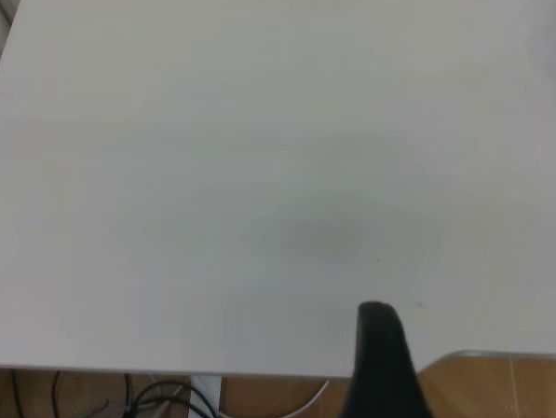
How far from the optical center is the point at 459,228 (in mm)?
510

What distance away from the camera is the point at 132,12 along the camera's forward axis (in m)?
0.640

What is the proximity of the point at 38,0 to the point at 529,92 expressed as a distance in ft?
1.772

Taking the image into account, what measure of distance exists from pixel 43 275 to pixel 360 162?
0.306 metres

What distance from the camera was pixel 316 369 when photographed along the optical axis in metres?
0.462

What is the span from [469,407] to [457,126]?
88.8cm

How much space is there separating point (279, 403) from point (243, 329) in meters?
0.851

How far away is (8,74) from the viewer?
61.0 centimetres

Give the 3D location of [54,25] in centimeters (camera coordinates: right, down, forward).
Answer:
(-24.5, -20.1, 63.7)

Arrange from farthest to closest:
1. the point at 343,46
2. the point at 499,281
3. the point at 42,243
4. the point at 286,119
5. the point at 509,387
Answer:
the point at 509,387
the point at 343,46
the point at 286,119
the point at 42,243
the point at 499,281

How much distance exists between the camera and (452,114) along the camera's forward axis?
0.562 m

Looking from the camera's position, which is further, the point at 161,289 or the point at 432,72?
the point at 432,72

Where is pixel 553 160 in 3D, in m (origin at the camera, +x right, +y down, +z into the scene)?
(0.258, -0.045, 0.535)

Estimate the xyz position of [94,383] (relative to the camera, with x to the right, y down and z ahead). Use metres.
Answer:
(-0.419, 0.398, 1.321)

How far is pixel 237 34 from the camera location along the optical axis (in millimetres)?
620

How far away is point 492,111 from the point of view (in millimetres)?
562

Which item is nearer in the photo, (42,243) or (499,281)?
(499,281)

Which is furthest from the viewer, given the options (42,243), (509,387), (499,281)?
(509,387)

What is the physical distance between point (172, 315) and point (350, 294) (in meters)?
0.153

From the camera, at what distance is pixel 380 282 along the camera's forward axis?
49.2 centimetres

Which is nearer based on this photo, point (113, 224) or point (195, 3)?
point (113, 224)

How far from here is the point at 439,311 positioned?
47.8cm

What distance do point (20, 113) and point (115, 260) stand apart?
0.653 feet
